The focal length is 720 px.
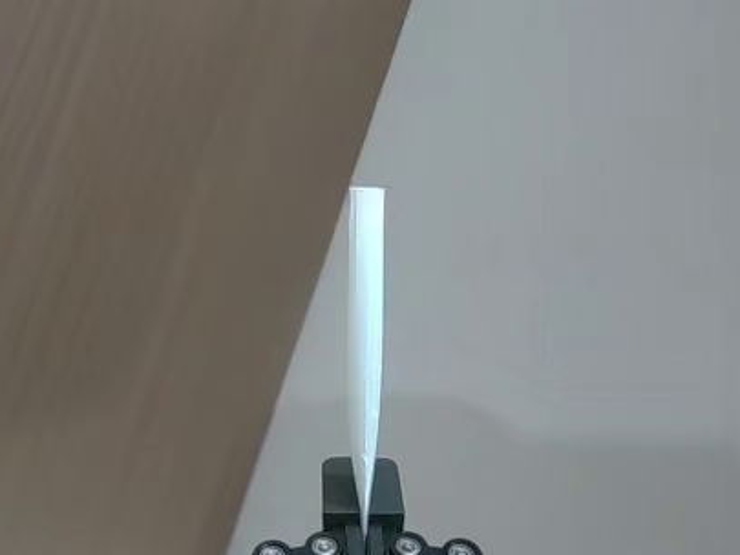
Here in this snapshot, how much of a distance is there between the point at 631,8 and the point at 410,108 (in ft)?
0.58

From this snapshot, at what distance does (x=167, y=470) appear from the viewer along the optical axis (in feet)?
1.43

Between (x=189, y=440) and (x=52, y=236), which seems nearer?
(x=52, y=236)

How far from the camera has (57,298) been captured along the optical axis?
0.27 m

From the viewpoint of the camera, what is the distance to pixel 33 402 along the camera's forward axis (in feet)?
0.92

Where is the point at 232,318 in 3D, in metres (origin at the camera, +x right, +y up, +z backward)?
(-0.087, -0.026, -0.453)

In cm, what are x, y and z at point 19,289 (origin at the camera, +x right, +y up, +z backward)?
(-12.4, -0.4, -24.8)

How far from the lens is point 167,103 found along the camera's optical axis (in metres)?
0.30

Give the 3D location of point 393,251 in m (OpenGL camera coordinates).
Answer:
(0.019, 0.021, -0.590)

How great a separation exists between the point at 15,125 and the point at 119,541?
0.908 feet

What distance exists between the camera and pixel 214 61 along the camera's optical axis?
1.076ft

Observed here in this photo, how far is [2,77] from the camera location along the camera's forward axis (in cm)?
21.1

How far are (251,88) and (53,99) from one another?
0.15 metres

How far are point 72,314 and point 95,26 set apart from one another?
0.11m

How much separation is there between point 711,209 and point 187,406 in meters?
0.39

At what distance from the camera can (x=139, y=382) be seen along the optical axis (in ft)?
1.18

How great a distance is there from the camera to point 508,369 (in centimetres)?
56.3

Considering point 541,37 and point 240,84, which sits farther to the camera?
point 541,37

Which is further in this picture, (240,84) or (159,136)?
(240,84)

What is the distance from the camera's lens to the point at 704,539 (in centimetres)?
51.6

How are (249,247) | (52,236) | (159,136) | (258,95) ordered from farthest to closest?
1. (249,247)
2. (258,95)
3. (159,136)
4. (52,236)

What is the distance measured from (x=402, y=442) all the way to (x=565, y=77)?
31.0cm

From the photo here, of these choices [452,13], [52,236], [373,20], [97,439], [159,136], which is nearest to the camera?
[52,236]
